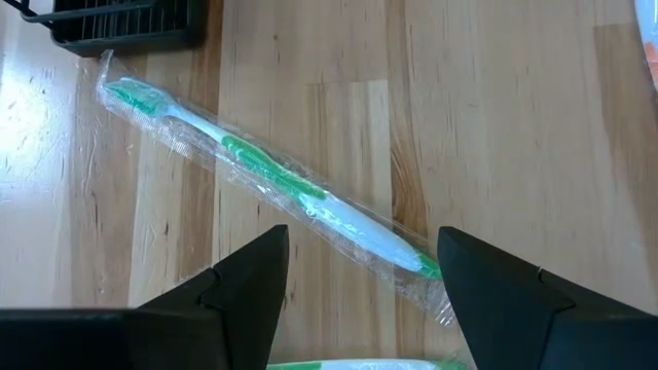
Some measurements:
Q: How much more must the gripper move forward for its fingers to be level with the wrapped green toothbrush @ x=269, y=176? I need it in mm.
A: 55 mm
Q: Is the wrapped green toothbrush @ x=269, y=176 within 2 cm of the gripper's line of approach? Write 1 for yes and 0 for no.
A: 0
